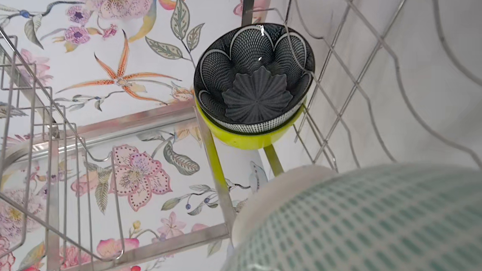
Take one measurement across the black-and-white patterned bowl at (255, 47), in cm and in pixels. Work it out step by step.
Real size ≈ 11.7 cm
Edges: (229, 130), (276, 23)
Size in pixels = √((276 - 229)² + (130 - 23)²) = 117 px
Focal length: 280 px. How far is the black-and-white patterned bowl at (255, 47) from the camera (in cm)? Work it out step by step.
Distance = focal length × real size / size in pixels = 280 × 11.7 / 117 = 28.0 cm
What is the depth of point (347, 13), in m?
0.187
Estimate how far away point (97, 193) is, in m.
0.703
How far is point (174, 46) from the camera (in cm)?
54.6
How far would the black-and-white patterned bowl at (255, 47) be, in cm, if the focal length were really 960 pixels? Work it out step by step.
Distance = focal length × real size / size in pixels = 960 × 11.7 / 117 = 96.0 cm
